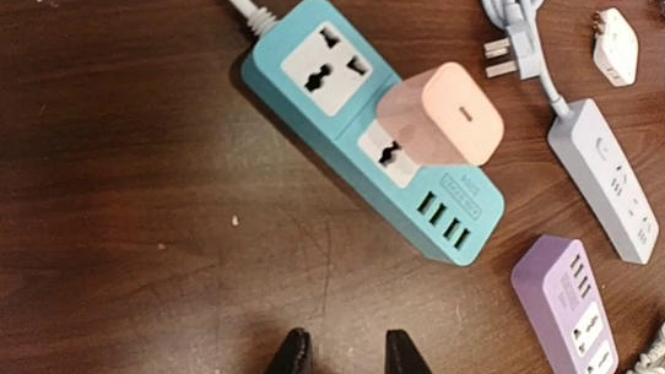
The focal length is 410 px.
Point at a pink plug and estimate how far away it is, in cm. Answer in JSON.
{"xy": [438, 114], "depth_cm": 15.9}
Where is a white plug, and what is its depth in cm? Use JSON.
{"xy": [616, 54], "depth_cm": 31.5}
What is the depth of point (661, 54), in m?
0.394
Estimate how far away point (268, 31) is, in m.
0.179
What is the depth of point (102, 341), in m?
0.161
